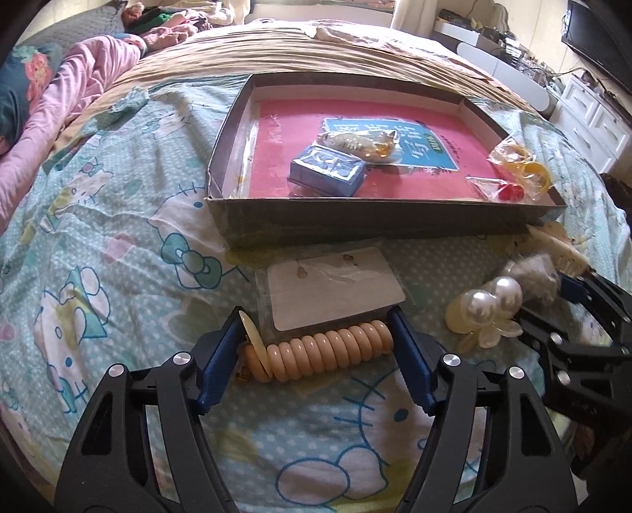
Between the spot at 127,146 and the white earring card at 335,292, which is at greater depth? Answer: spot at 127,146
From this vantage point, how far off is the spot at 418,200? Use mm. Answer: 113
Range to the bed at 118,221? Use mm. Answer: 147
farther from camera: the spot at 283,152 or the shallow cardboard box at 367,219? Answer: spot at 283,152
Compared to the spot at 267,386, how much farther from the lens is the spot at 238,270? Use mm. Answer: 34
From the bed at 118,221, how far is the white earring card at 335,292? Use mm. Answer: 177
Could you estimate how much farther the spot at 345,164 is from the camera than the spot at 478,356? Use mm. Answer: 38
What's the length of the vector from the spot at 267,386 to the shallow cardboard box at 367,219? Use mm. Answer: 95
